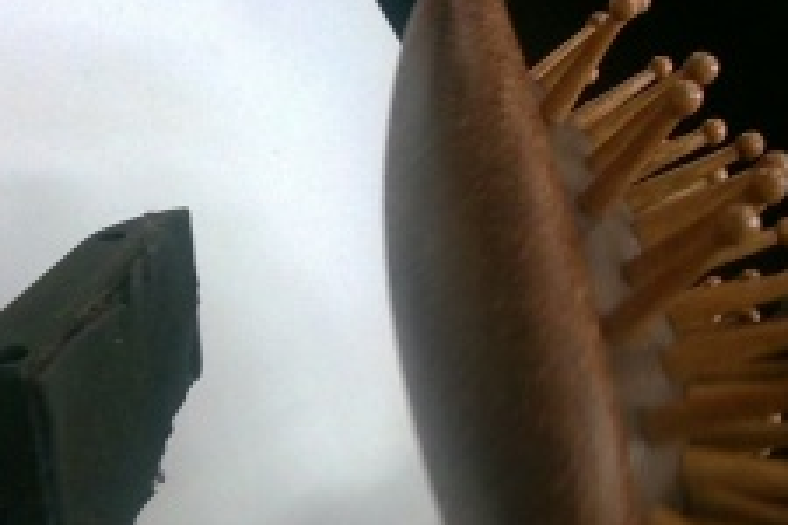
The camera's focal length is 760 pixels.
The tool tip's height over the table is 13.8cm.
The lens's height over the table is 18.7cm.
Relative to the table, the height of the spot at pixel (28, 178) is 0.0cm.
